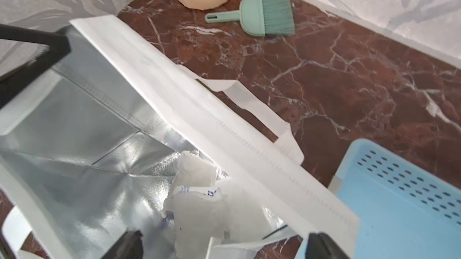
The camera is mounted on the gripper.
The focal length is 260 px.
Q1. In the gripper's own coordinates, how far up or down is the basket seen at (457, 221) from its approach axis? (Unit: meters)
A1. 0.206 down

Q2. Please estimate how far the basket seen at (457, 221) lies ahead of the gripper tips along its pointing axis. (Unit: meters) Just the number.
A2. 0.178

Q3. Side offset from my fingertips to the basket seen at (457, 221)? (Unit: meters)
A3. 0.315 to the right

